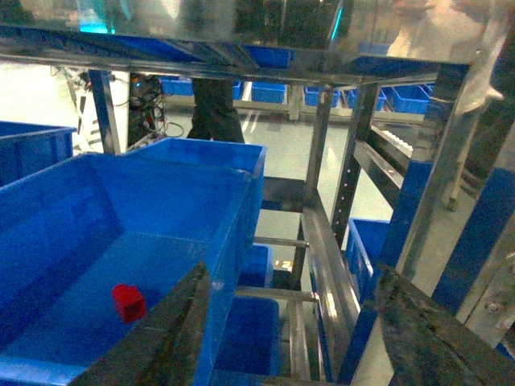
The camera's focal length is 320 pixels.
Before approaching the red block at <129, 301>, the arm must first move 19.5 cm left and 27.7 cm down.
Only counting the approach direction, the red block at <129, 301> is forward of the fingertip plane by 23.8 cm.
